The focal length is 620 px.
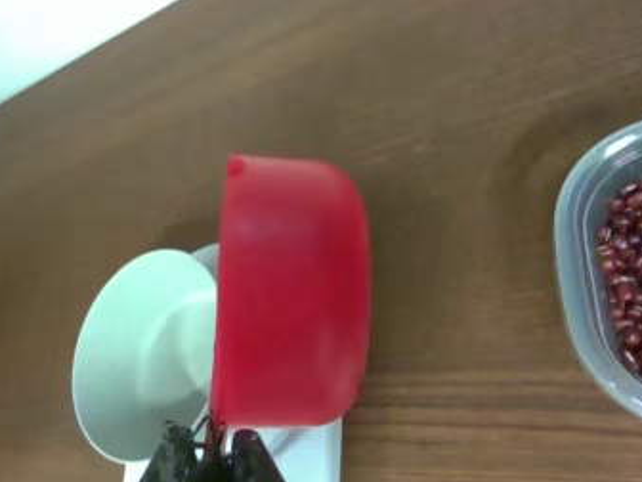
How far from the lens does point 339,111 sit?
1.451 feet

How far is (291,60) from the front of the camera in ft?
1.592

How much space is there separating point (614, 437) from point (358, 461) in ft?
0.407

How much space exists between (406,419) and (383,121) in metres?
0.190

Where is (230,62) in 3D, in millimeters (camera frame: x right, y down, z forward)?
(-79, -154, 525)

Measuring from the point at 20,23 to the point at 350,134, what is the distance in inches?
16.84

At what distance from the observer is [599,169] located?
26.1cm

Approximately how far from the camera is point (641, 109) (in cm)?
33.8

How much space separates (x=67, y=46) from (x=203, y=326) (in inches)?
17.46

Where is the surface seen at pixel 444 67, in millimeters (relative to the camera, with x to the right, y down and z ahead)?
(76, -110, 410)

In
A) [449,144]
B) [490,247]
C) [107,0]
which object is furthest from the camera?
[107,0]

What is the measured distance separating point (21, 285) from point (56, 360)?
0.112 metres

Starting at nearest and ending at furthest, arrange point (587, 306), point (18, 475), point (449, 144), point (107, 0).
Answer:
point (587, 306)
point (449, 144)
point (18, 475)
point (107, 0)

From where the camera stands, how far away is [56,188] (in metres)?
0.603

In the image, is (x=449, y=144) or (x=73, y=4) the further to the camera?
(x=73, y=4)

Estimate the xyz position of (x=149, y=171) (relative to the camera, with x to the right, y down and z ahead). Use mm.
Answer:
(-151, -62, 531)

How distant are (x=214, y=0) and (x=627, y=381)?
480 mm

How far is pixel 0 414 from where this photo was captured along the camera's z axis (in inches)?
20.62

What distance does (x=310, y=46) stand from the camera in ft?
1.576

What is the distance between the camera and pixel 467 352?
338 mm

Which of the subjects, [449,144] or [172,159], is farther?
[172,159]

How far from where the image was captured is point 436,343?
34.8 cm

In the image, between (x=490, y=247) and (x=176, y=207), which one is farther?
(x=176, y=207)
